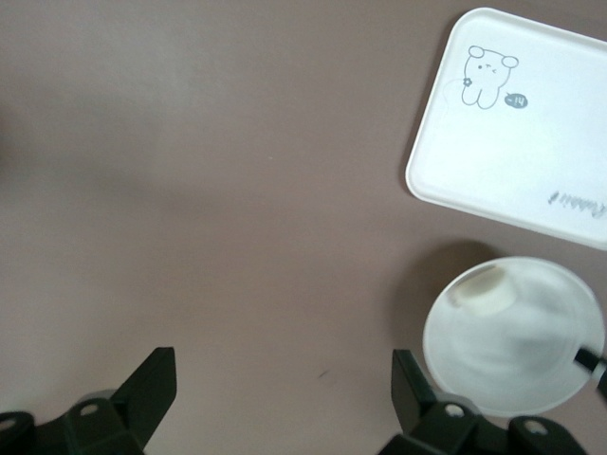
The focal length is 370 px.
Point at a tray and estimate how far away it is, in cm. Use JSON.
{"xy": [510, 144], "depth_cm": 44.2}
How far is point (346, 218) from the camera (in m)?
0.471
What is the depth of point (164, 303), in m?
0.506
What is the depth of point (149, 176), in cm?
46.2
